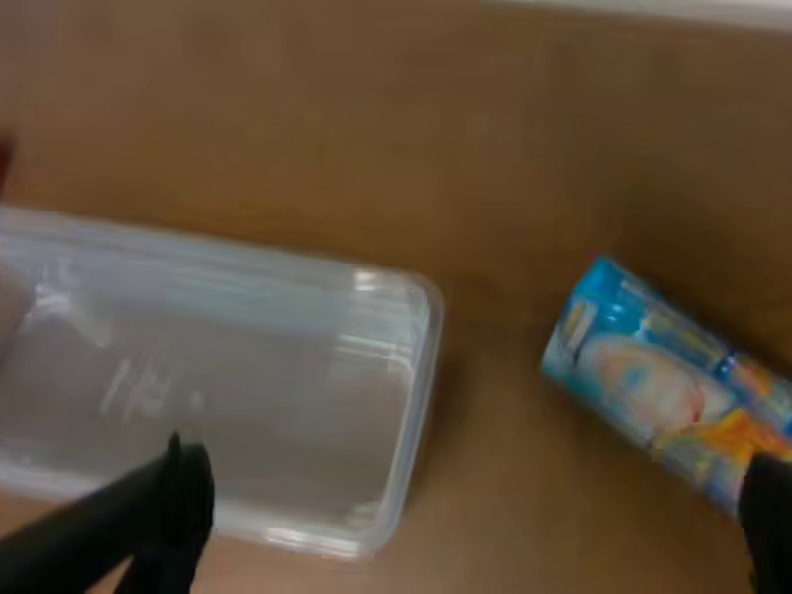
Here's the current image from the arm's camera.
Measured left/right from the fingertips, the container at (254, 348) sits 150 millimeters left.
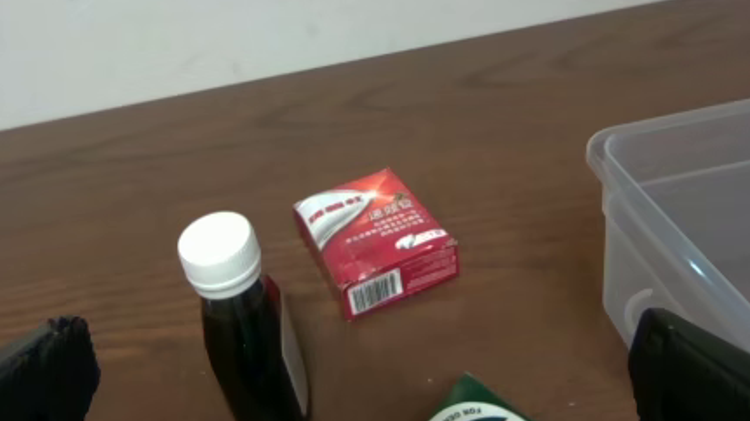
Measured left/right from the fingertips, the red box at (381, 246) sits 19 millimeters right.
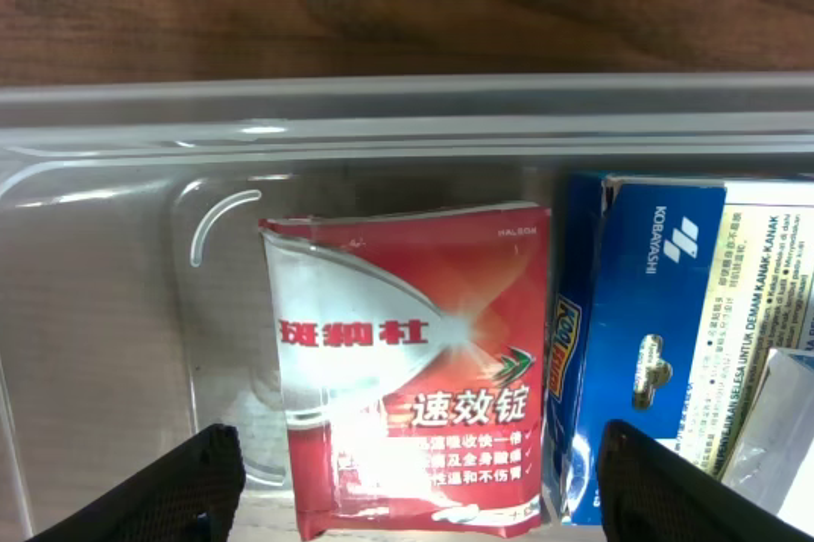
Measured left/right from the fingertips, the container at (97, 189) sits 92 millimeters left.
